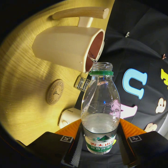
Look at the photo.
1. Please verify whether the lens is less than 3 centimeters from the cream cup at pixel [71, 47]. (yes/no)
No
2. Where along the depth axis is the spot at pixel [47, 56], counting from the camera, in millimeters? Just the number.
81
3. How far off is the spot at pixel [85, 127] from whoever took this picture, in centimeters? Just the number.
9.7
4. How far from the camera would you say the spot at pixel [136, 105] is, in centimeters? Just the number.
60.1
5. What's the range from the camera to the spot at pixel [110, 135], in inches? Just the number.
3.3
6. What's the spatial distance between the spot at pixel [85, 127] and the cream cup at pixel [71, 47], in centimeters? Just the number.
11.5
